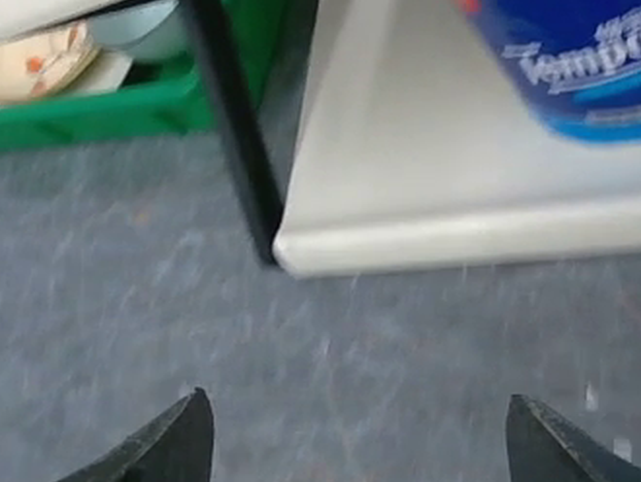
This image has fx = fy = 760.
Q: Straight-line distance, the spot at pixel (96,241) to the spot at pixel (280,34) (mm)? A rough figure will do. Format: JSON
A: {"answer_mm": 193}
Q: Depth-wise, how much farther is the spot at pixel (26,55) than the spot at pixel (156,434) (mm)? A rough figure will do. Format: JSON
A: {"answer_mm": 535}
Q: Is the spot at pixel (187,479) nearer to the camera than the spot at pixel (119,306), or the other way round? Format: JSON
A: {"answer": "spot at pixel (187,479)"}
